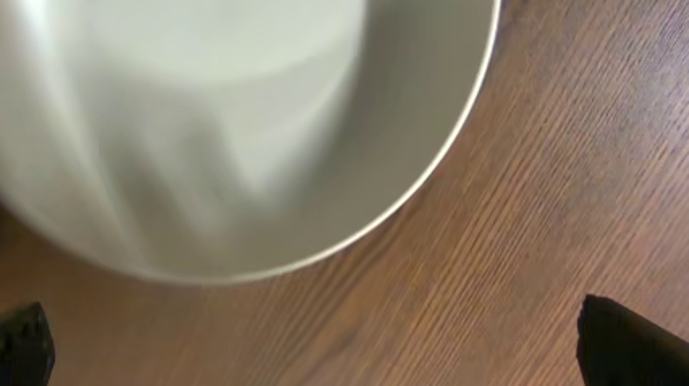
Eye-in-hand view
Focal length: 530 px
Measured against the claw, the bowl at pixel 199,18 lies left.
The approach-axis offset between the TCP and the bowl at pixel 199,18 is 0.15 metres.
